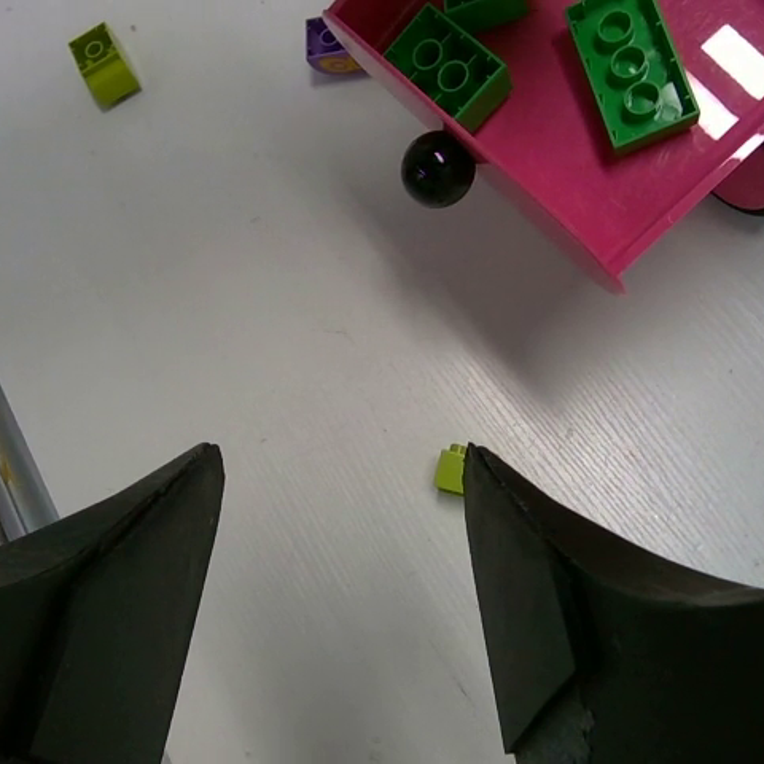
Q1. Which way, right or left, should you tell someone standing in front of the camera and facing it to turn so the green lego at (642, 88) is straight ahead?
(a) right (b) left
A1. (b) left

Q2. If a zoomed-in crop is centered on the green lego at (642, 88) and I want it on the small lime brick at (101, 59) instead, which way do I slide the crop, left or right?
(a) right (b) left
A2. (b) left

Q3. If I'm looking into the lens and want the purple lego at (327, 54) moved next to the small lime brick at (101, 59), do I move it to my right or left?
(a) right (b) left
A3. (a) right

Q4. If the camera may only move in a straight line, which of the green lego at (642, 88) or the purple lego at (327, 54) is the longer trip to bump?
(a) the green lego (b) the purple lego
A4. (b) the purple lego

